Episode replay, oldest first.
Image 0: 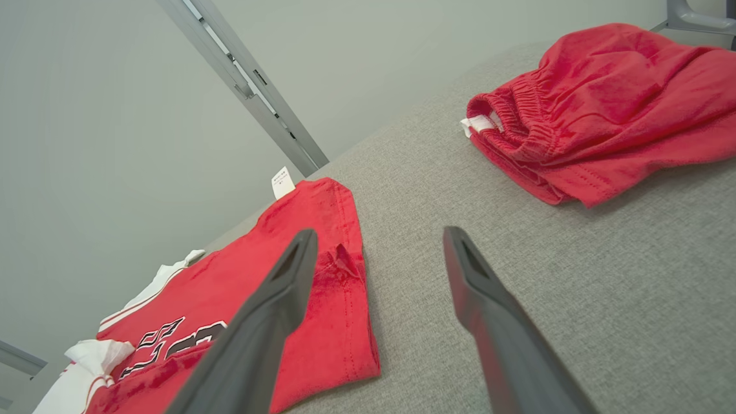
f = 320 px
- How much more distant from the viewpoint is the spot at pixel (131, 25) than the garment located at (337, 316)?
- 14.1 in
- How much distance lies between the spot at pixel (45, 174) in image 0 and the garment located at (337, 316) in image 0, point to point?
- 32.0 in
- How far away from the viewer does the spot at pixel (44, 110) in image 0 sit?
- 23.9 in
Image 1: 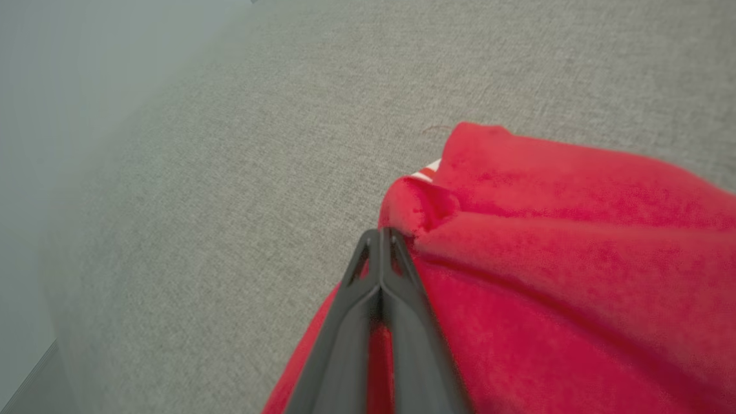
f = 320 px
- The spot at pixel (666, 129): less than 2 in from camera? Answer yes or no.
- no
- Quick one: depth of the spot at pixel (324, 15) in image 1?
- 10.8 in
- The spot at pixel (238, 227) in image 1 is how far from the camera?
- 6.4 in
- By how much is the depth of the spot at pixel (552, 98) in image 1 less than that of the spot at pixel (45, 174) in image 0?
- 20.9 in
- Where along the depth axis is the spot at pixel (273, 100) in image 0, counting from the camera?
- 27.7 in
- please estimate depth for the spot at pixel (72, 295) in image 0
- 31.8 in
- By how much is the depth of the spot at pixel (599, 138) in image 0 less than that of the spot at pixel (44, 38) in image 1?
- 11.1 in
